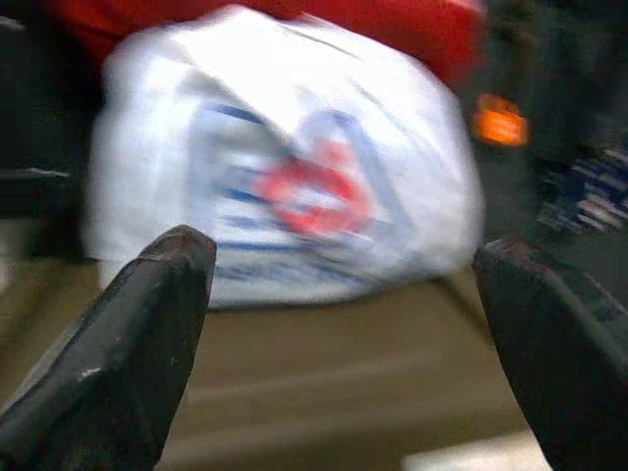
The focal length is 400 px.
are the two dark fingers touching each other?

No, there's a wide gap between them.

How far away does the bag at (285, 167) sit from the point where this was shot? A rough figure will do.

The bag at (285, 167) sits 11 inches from the camera.

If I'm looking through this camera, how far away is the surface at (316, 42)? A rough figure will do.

Seen from the camera, the surface at (316, 42) lies at a depth of 12 inches.

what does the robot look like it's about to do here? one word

Grasping

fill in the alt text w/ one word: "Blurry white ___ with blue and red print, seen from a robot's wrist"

Bag

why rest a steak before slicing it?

To keep the juices in

